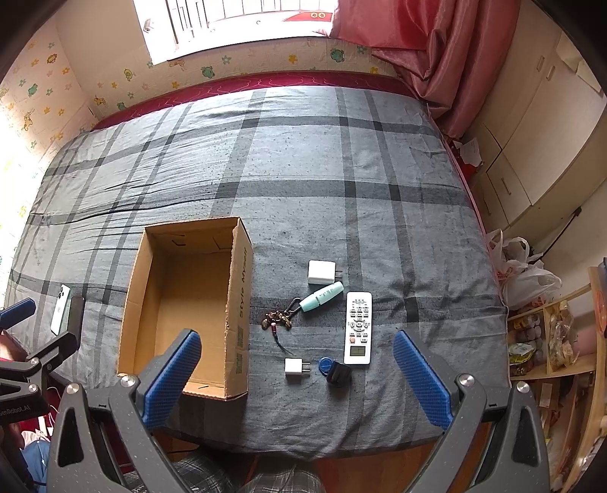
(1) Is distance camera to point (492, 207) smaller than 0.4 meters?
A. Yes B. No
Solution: B. No
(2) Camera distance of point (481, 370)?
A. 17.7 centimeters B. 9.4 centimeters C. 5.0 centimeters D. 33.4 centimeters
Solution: D. 33.4 centimeters
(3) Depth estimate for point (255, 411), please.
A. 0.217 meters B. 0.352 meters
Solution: B. 0.352 meters
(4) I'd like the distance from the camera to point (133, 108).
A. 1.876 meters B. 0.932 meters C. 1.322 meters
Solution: B. 0.932 meters
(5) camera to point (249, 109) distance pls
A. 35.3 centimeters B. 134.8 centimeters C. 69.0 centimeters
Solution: C. 69.0 centimeters
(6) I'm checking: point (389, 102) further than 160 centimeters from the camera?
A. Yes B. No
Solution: B. No
